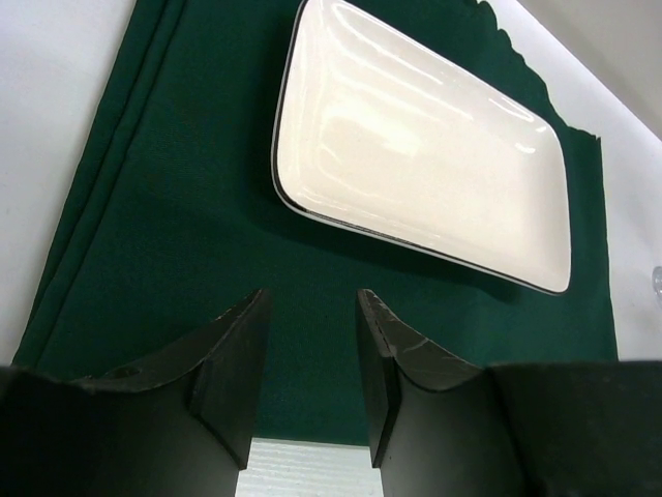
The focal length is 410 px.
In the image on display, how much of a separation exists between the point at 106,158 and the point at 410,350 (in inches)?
6.40

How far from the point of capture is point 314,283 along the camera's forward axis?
229 mm

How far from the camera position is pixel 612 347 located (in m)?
0.39

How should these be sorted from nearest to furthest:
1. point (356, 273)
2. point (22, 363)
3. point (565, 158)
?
point (22, 363)
point (356, 273)
point (565, 158)

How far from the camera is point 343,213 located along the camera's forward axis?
0.22 metres

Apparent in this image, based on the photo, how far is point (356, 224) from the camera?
21.7 centimetres

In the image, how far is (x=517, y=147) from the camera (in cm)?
31.9

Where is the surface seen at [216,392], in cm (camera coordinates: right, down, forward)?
(-2.4, 2.9, 8.3)

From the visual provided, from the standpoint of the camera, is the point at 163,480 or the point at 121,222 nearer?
the point at 163,480

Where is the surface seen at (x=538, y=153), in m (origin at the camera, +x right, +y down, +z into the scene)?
(0.167, -0.082, 0.327)

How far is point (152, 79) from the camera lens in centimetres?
19.9

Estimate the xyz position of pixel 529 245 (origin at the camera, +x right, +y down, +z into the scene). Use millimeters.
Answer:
(150, -6, 310)

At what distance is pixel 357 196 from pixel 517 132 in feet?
0.54

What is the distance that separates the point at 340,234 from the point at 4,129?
0.553ft

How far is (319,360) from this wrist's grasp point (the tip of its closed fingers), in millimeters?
80

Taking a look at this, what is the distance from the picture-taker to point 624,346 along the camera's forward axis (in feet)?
1.39

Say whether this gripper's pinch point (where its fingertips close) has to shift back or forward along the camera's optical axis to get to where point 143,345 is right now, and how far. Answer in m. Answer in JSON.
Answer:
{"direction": "forward", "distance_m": 0.022}

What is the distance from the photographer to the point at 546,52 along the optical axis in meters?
0.49

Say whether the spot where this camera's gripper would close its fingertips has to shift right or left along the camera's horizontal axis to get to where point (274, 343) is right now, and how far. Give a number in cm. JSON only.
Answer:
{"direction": "left", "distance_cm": 2.4}

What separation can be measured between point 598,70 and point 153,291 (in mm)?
694

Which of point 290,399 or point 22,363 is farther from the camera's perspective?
point 290,399

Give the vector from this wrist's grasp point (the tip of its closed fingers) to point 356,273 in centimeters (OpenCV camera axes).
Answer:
(2.0, -0.4, 9.7)

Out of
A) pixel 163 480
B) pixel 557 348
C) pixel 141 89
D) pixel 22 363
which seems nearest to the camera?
pixel 163 480

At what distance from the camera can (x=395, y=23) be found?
302 mm

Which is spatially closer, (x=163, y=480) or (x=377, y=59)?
(x=163, y=480)

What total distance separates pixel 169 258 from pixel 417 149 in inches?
7.10

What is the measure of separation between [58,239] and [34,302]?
0.03m
